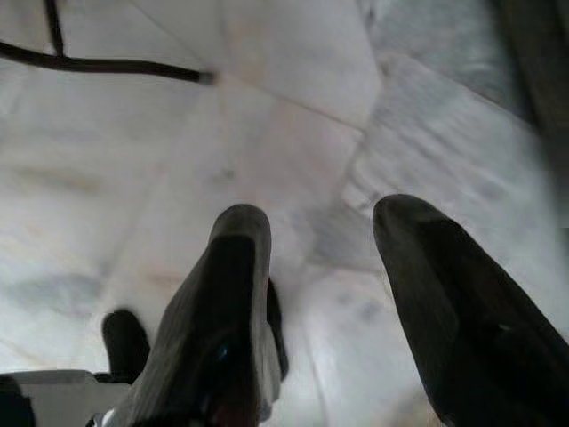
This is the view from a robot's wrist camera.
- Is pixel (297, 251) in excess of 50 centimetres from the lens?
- yes
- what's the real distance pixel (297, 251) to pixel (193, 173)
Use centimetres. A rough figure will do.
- ~24 centimetres
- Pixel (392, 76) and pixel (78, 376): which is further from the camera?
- pixel (392, 76)
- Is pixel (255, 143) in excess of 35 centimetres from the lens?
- yes
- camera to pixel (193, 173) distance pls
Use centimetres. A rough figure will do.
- ~67 centimetres
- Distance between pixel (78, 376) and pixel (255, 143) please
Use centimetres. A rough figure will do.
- ~45 centimetres
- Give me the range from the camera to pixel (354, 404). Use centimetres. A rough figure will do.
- ~62 centimetres
